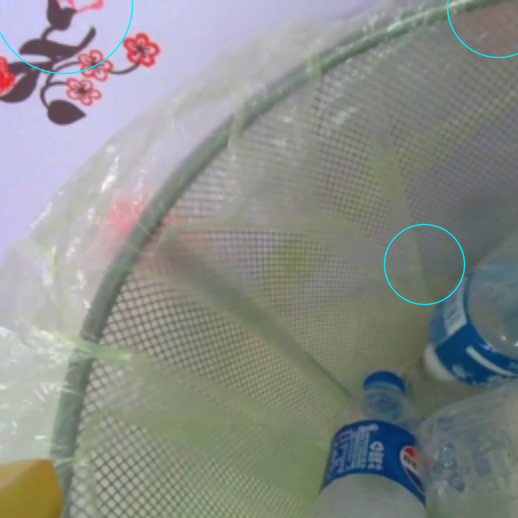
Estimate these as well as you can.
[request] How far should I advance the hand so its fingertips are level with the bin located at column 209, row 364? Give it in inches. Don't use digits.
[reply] four inches
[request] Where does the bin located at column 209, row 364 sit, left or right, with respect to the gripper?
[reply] left
